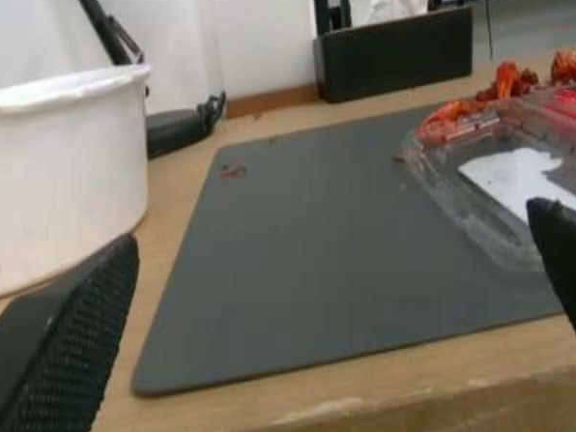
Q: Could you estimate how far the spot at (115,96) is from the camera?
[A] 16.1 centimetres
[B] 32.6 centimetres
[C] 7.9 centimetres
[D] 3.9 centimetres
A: B
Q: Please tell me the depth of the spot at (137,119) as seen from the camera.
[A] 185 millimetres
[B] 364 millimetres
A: B
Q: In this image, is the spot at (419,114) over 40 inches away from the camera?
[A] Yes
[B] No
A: B
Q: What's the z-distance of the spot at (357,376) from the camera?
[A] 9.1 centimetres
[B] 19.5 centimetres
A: B
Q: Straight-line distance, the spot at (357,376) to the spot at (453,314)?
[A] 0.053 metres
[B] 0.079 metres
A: A
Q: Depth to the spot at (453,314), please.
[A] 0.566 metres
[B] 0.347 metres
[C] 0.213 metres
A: C
